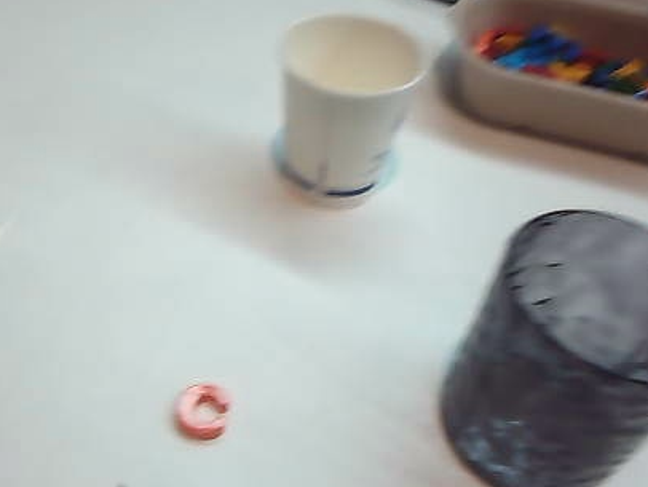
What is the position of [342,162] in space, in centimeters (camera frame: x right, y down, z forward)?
(0.9, -4.1, 37.1)

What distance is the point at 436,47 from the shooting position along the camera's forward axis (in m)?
0.529

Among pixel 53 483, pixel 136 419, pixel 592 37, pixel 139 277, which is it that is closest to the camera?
pixel 53 483

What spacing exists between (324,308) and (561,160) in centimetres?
19.7

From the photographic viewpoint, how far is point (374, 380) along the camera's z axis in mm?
330

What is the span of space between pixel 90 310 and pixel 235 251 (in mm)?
79

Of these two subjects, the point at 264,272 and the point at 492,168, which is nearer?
the point at 264,272

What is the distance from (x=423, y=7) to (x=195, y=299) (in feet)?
1.095

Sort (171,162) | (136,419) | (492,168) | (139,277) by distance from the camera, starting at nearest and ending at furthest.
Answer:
(136,419)
(139,277)
(171,162)
(492,168)

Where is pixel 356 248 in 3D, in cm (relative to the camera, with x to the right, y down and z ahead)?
(1.7, 0.3, 38.4)

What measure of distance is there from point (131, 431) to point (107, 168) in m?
0.163

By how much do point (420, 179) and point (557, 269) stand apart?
0.140m

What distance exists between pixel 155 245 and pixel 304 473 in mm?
140

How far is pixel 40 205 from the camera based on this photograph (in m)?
0.370

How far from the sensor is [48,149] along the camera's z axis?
1.310 ft

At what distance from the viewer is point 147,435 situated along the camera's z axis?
0.294m

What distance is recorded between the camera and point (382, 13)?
553 mm

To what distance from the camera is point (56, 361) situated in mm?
310

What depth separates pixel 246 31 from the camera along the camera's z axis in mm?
510

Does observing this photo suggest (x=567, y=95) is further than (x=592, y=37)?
No

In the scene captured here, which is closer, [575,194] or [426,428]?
[426,428]

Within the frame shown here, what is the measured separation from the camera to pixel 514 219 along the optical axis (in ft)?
1.366

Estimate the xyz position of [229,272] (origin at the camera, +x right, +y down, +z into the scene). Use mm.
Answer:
(-47, 14, 360)
